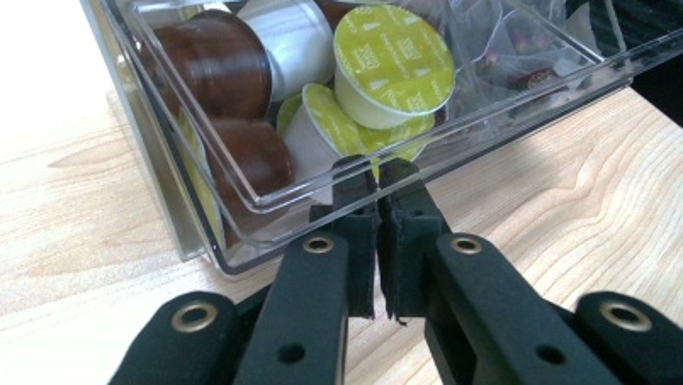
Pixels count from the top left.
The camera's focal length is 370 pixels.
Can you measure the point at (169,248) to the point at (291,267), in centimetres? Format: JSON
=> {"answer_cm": 13.5}
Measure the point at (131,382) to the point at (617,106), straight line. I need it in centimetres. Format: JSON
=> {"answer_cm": 43.2}
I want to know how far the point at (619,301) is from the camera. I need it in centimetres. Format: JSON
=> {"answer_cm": 6.1}
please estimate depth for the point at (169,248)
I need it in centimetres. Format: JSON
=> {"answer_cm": 18.2}
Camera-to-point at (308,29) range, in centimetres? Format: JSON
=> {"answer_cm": 15.1}
